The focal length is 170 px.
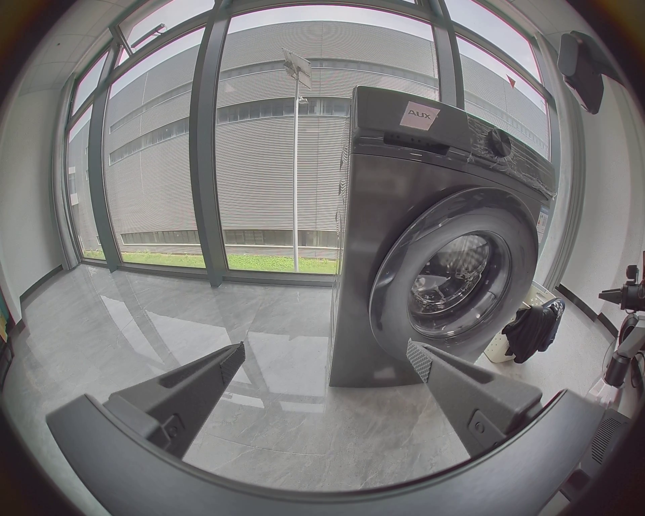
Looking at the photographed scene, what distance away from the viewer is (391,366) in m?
0.467

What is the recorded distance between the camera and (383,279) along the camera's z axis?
1.015 feet

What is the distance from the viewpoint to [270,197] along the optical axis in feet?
3.341

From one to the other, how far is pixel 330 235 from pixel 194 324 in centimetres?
95.3

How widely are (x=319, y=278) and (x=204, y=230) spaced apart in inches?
31.83

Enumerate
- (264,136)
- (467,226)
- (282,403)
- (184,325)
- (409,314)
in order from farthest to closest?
(264,136), (184,325), (282,403), (409,314), (467,226)

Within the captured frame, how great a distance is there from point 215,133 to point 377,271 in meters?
1.221

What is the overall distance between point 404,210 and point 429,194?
54mm

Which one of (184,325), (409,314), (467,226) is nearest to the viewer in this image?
(467,226)

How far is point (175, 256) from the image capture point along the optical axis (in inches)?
47.12

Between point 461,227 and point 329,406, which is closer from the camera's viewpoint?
point 461,227

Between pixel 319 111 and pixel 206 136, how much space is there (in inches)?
26.81

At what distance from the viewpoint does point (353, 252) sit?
1.066 feet

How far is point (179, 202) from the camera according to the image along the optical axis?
1010 millimetres

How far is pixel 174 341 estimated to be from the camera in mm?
651

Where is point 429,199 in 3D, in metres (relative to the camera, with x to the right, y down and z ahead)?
(0.192, -0.104, 0.272)

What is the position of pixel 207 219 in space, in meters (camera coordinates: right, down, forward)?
(-0.711, -0.235, 0.955)

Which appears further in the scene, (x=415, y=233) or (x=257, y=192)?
(x=257, y=192)

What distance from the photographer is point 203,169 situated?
2.761 feet

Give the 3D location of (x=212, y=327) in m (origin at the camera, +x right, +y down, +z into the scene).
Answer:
(-0.567, 0.362, 0.781)

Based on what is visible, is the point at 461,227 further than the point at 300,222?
No

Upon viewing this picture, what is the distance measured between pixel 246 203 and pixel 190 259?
2.281 feet

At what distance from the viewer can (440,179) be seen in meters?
0.254
